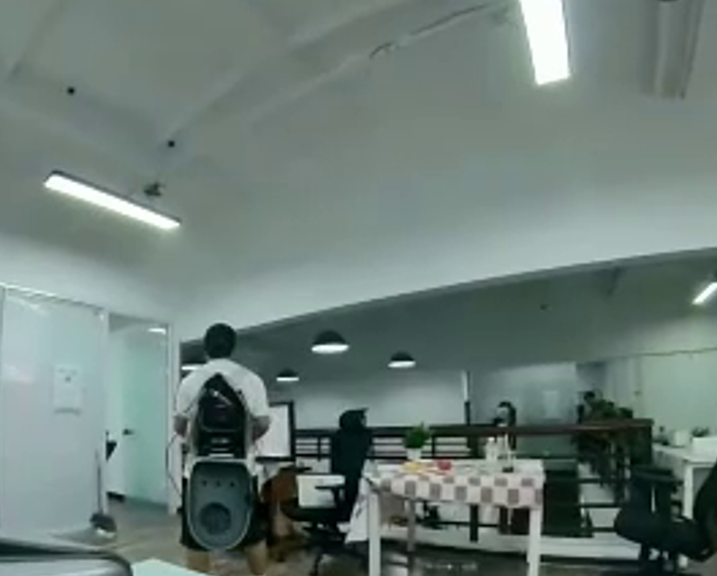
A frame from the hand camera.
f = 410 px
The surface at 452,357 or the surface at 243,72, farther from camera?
The surface at 452,357, it's more distant.
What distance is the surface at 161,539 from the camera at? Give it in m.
It's 2.8m away.
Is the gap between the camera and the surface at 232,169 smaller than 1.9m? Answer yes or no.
No.
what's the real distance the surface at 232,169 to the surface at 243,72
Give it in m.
They're about 1.3m apart.
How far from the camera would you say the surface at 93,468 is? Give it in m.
3.1m from the camera.
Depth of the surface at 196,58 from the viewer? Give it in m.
About 2.8m from the camera.
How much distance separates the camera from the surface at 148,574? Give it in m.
I'd estimate 0.6m.
